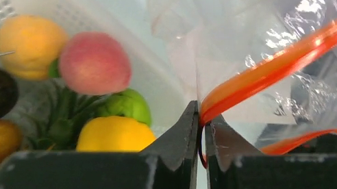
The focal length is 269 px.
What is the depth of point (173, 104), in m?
0.345
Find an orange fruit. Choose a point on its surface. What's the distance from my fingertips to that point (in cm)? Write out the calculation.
Where the fingertips would meet: at (200, 106), depth ≈ 14.9 cm
Orange fruit: at (24, 45), depth ≈ 28.3 cm
Ahead = object depth - fingertip depth = 28.3 - 14.9 = 13.4 cm
Right of the fingertips ≈ -19.0 cm
Down from the fingertips ≈ -4.9 cm
Straight-line distance = sqrt(ahead^2 + right^2 + down^2) = sqrt(13.4^2 + (-19.0)^2 + (-4.9)^2) = 23.8 cm
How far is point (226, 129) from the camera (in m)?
0.100
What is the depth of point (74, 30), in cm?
32.2
